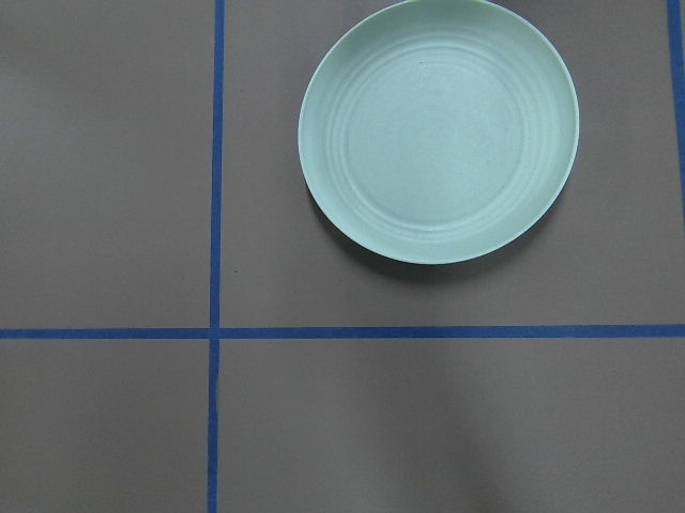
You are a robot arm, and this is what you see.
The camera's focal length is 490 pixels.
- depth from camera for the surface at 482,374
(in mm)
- 418 mm
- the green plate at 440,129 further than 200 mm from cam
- Yes
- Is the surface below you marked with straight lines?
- Yes, it has straight lines on it.
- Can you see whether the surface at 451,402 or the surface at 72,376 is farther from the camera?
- The surface at 72,376
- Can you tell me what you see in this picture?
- I see a pale green round plate sitting on a grey surface marked with blue lines.
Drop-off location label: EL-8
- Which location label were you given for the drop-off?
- It's EL-8.
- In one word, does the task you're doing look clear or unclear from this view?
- Unclear
